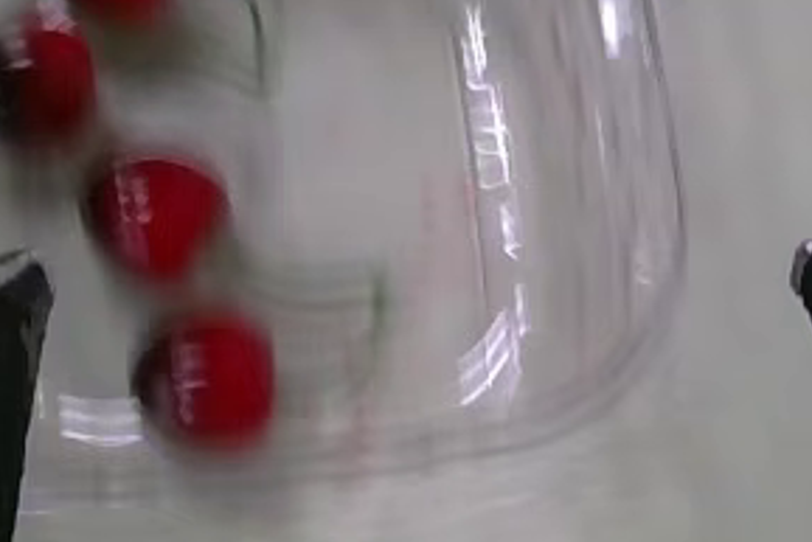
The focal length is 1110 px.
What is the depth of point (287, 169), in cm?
25.9
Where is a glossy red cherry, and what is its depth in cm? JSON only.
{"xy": [206, 383], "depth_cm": 22.0}
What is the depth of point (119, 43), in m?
0.27
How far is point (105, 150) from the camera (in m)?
0.26
